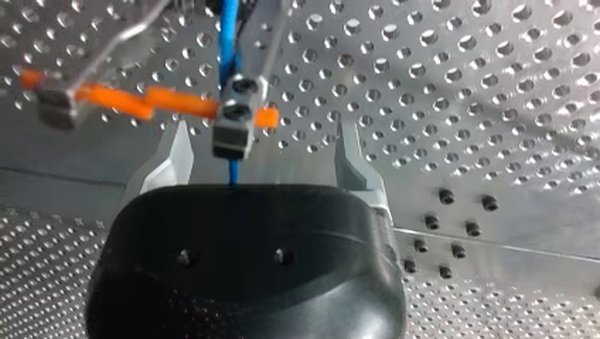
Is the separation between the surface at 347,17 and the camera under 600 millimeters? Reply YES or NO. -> YES
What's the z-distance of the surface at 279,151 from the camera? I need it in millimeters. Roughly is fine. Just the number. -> 293
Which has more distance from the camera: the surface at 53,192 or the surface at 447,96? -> surface at 53,192
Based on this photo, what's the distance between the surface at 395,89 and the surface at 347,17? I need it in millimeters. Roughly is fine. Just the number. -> 53
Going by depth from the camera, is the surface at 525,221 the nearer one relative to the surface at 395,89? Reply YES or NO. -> NO
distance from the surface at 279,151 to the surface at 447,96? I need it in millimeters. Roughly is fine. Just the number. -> 113
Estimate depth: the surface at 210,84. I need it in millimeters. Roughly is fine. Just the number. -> 261
